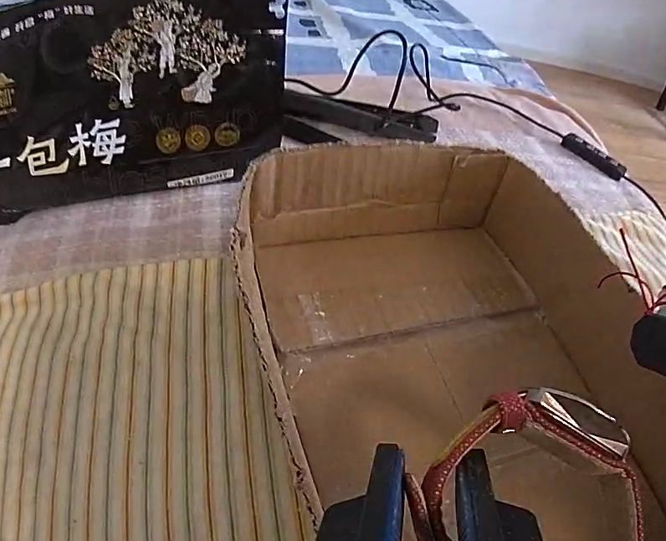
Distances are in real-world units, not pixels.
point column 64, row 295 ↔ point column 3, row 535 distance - 14cm
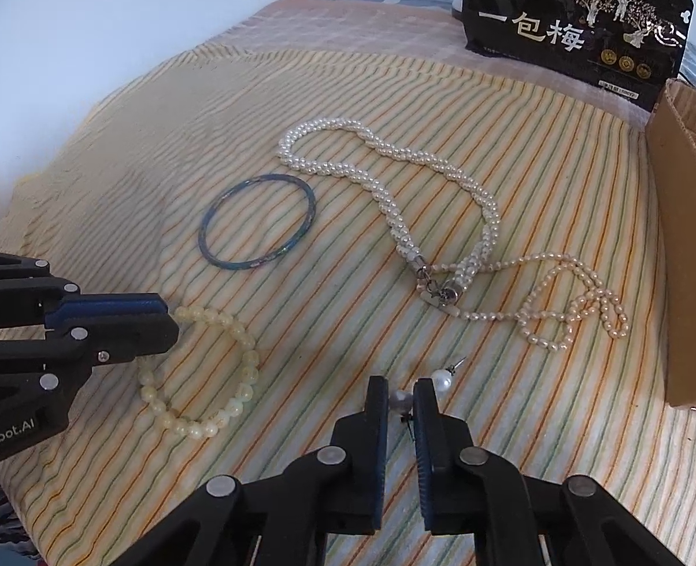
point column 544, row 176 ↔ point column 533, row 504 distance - 19cm
